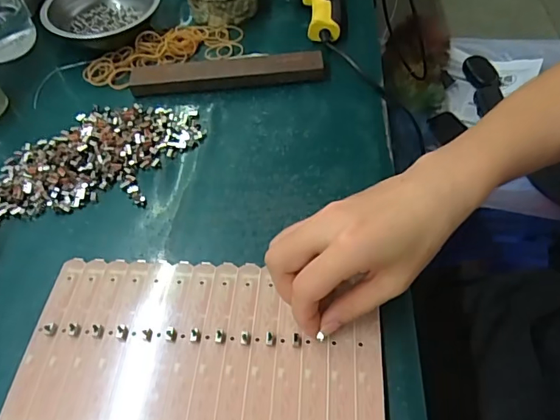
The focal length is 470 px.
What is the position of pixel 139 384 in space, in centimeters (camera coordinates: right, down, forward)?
(-9.1, 11.3, 30.4)

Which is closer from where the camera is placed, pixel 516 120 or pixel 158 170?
pixel 516 120

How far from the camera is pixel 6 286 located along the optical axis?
36.8 centimetres

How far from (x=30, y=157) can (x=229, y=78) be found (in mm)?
202

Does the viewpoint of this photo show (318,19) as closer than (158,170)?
No

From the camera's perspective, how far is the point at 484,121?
1.111 ft

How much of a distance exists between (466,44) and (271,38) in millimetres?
688

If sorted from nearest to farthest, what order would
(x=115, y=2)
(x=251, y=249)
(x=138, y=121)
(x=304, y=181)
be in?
(x=251, y=249)
(x=304, y=181)
(x=138, y=121)
(x=115, y=2)

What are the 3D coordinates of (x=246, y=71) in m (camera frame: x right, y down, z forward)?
(-0.034, -0.141, 0.479)

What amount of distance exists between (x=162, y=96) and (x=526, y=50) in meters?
0.889

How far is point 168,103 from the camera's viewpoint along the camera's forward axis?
486 mm

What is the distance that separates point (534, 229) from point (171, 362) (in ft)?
2.774

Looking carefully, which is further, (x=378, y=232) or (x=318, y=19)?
(x=318, y=19)

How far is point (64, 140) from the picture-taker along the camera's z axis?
17.66 inches

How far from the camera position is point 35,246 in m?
0.389

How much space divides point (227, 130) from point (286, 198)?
0.335ft

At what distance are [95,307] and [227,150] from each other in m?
0.179

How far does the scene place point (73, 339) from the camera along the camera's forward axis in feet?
1.069

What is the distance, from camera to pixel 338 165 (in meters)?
0.413

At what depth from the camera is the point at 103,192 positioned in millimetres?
413

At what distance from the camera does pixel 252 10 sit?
558 mm

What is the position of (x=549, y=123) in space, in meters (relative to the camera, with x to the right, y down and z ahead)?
(0.188, -0.061, 0.328)

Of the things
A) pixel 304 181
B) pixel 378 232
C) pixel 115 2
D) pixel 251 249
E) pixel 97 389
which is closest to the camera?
pixel 378 232
